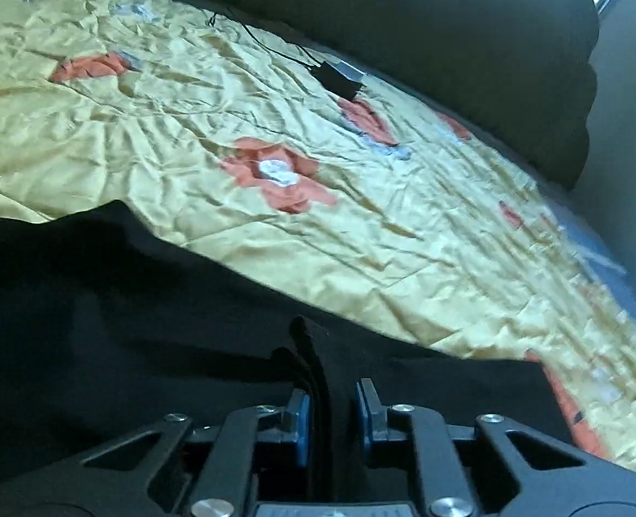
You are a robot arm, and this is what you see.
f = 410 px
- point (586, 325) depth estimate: 46 cm
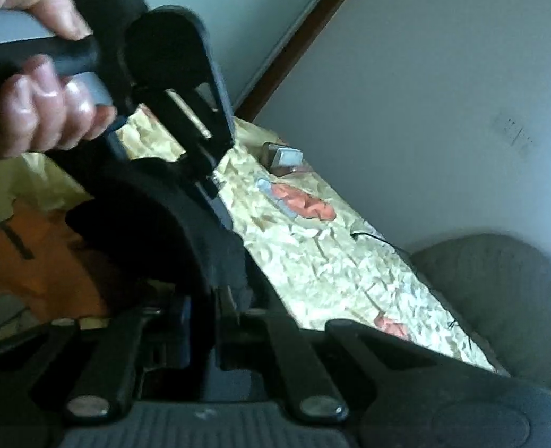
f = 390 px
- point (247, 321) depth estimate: 10 cm
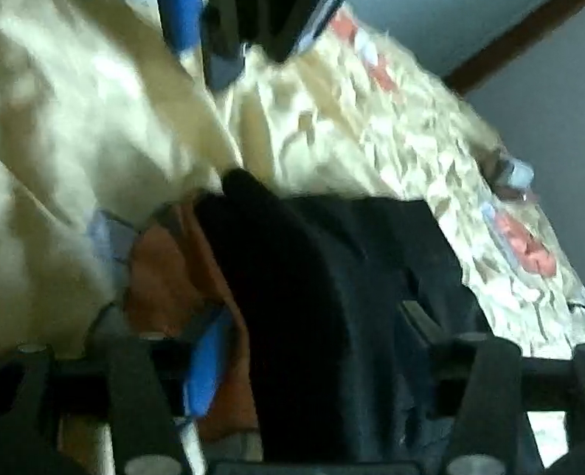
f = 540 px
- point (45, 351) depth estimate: 8 cm
